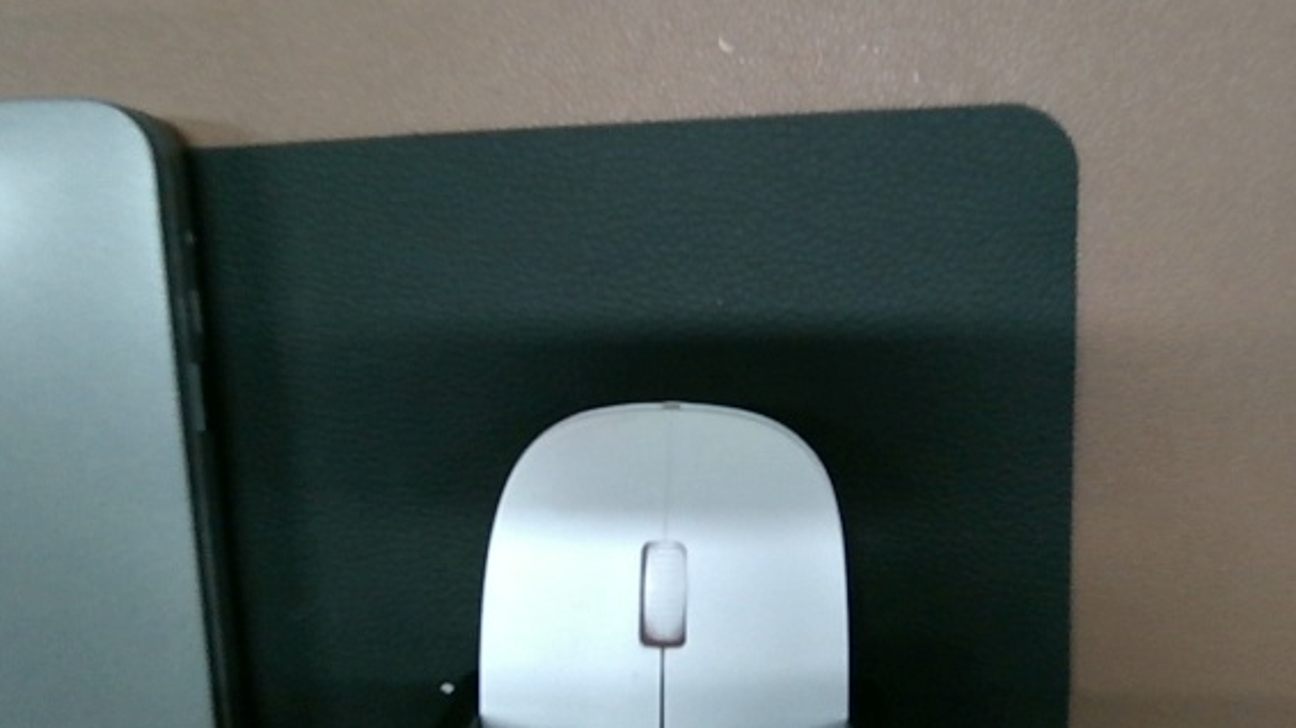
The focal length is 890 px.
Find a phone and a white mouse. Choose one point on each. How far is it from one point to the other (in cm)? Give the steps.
Phone: at (113, 708), depth: about 15.3 cm
White mouse: at (662, 660), depth: about 14.2 cm
Gap in the image plane: about 9.7 cm
Depth gap = 15.3 - 14.2 = 1.1 cm
Total distance = sqrt(gap in the image plane^2 + depth gap^2) = sqrt(9.7^2 + 1.1^2) = 9.8 cm
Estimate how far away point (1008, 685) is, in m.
0.154
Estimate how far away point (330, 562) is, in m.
0.157
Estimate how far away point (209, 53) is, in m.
0.149
